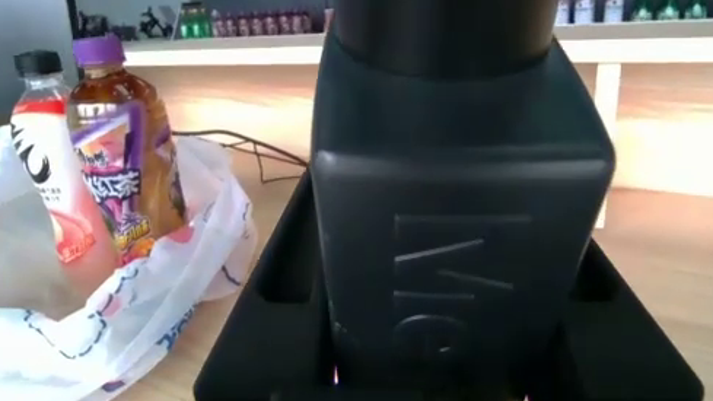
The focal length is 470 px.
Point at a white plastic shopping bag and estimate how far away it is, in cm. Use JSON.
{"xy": [10, 359], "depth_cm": 27.7}
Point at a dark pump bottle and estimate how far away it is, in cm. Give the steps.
Position in the image: (464, 158)
Endpoints: (311, 167), (613, 167)
Size in the image = 613 − 311 = 302 px
Actual size ≈ 3.4 cm
Distance = focal length × actual size / size in the image = 470 × 3.4 / 302 = 5.3 cm
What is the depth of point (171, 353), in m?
0.348
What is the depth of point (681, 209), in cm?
47.7
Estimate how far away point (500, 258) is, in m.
0.060
